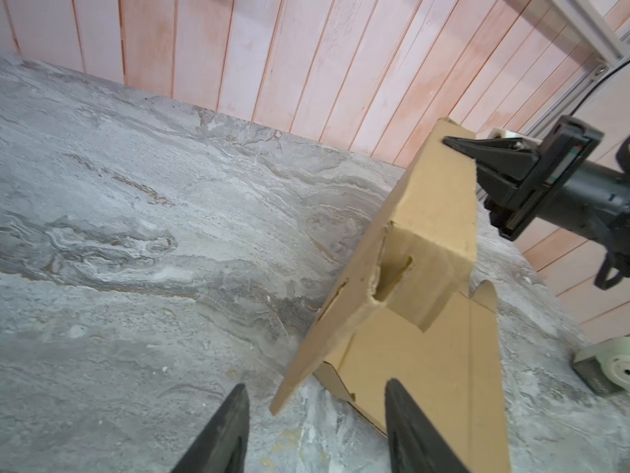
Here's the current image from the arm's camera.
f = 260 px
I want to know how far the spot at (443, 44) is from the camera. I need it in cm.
I'd say 51.2 cm.
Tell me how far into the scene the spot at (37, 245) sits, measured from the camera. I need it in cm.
Roughly 23.1 cm.
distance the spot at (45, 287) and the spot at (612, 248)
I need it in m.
Close to 0.478 m.
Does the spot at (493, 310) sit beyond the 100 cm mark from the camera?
Nope.
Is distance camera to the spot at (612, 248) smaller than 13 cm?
Nope.
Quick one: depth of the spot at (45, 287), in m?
It's about 0.214 m away.
